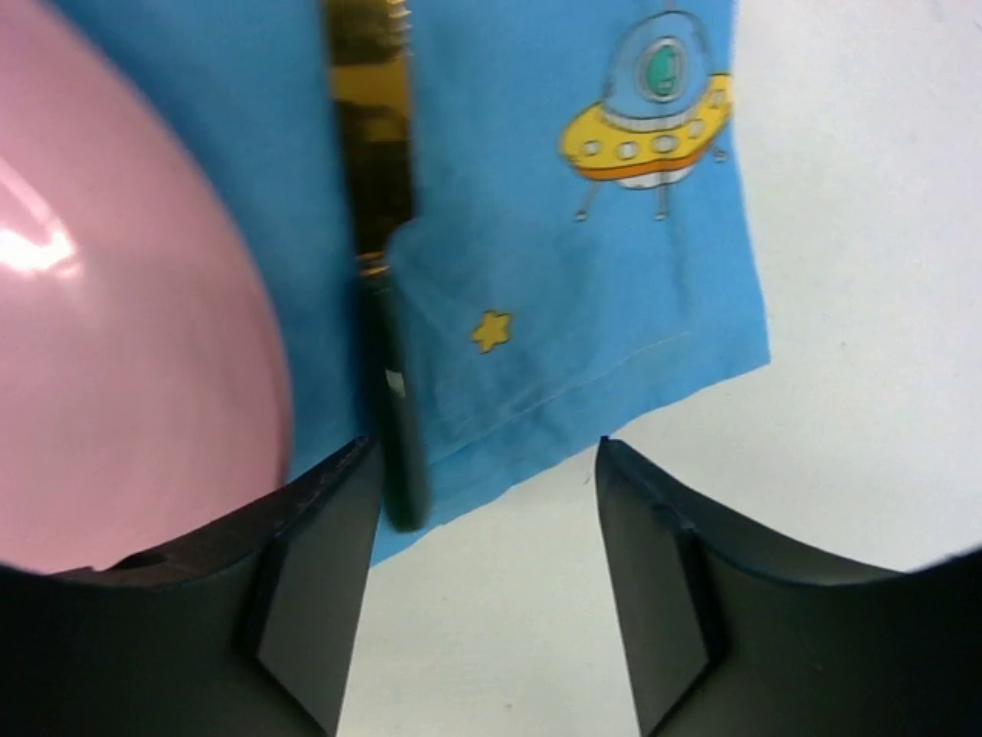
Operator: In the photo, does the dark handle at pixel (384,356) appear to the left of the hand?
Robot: yes
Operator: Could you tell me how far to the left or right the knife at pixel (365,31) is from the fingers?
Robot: 0.024 metres to the left
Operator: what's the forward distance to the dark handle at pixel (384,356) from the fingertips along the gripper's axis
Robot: 0.020 metres
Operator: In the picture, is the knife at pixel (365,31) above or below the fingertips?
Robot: above
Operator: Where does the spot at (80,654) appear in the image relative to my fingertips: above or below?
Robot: below
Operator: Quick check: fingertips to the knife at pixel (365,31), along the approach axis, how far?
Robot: 0.044 metres
